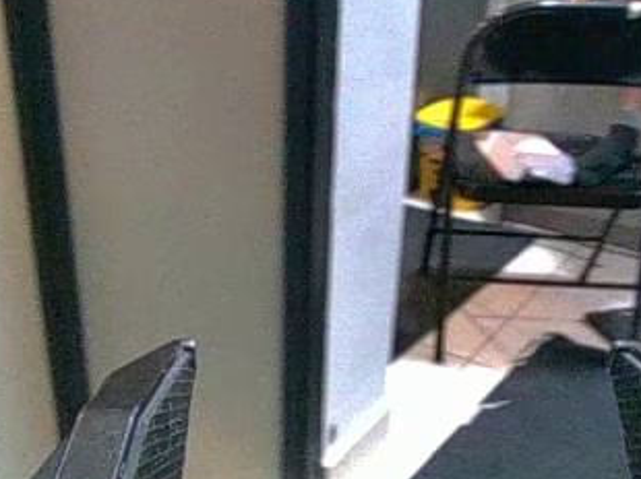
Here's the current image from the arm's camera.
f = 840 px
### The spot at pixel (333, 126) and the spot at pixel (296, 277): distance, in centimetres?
21.2

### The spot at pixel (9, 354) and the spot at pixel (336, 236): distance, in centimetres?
45.4

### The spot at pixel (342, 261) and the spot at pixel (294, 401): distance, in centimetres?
21.8

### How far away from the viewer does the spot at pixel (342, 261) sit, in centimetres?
119.7

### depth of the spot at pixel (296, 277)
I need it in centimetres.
114.1

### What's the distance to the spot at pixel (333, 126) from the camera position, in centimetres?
108.0

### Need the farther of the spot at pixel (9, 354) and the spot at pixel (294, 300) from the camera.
spot at pixel (294, 300)

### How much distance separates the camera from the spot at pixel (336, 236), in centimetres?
116.3

